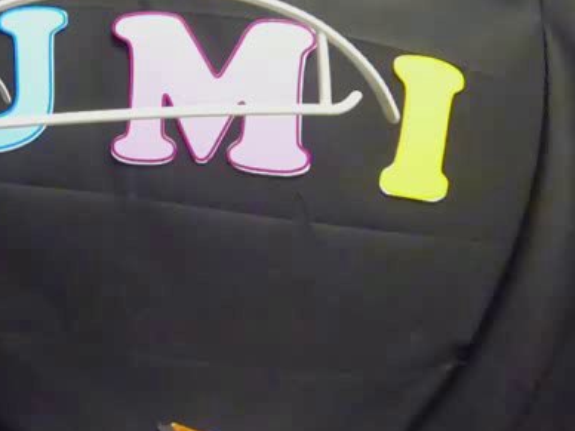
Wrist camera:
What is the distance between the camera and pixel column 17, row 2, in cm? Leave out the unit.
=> 22.9
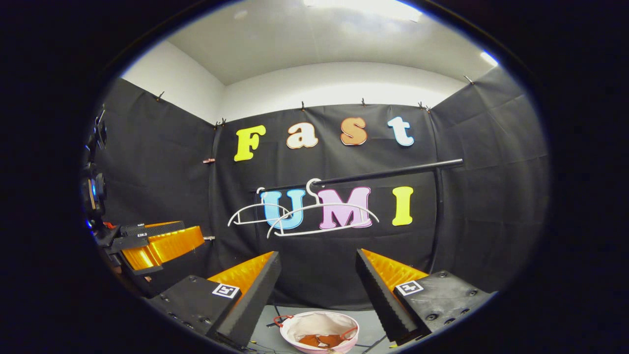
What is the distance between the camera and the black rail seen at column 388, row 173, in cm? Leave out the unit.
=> 32.2
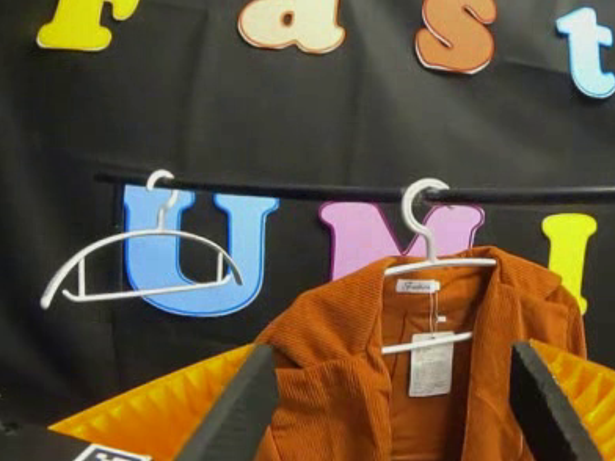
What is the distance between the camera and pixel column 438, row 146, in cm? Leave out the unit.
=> 103.1
